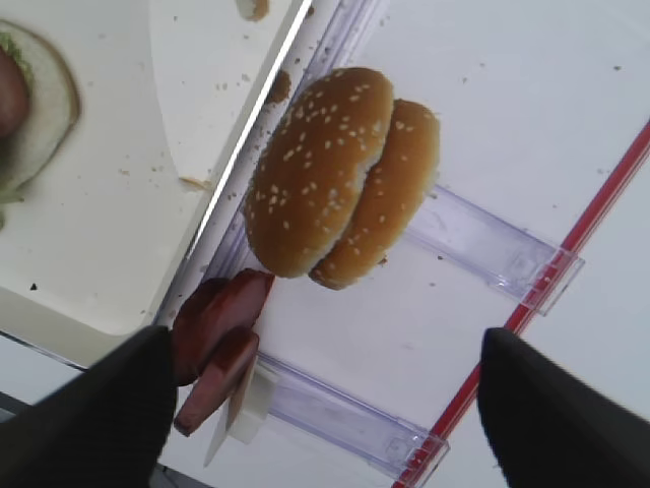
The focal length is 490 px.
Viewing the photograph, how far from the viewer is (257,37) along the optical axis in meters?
0.248

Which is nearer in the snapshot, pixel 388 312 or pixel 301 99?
pixel 301 99

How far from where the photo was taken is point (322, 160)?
0.167 metres

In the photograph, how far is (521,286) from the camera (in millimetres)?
283

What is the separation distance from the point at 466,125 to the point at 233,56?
0.410 feet

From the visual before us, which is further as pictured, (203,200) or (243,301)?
(203,200)

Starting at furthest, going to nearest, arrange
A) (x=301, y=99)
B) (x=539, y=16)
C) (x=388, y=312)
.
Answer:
(x=388, y=312) > (x=539, y=16) > (x=301, y=99)

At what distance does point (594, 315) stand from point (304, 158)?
0.212m

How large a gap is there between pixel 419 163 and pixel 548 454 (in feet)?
0.388

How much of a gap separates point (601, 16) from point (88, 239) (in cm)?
29.1

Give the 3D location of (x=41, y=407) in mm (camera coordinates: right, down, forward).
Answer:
(-47, 29, 82)

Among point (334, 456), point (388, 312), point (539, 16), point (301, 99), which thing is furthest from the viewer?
point (334, 456)

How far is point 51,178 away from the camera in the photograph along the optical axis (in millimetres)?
270

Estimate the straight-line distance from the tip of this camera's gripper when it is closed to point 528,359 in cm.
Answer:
4.5

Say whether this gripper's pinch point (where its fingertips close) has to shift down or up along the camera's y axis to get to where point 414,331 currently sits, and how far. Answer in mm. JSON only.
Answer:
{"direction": "down", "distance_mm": 28}

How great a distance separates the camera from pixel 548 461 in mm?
87

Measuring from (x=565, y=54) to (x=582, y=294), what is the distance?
132 mm

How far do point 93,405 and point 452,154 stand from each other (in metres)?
0.220

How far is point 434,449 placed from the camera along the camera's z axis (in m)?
0.314

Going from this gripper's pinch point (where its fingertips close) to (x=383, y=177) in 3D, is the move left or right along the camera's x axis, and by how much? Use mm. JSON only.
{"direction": "right", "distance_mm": 21}

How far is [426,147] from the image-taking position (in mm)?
187

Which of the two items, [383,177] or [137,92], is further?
[137,92]

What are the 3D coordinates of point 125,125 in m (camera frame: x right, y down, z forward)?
(-0.106, -0.054, 0.261)

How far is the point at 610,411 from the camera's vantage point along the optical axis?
82 mm

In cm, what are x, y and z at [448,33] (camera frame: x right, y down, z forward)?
(6.0, -9.7, 24.8)

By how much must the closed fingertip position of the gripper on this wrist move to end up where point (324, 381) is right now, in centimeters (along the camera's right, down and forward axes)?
(-0.2, 6.0, 18.4)

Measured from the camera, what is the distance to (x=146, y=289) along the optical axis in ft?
0.943
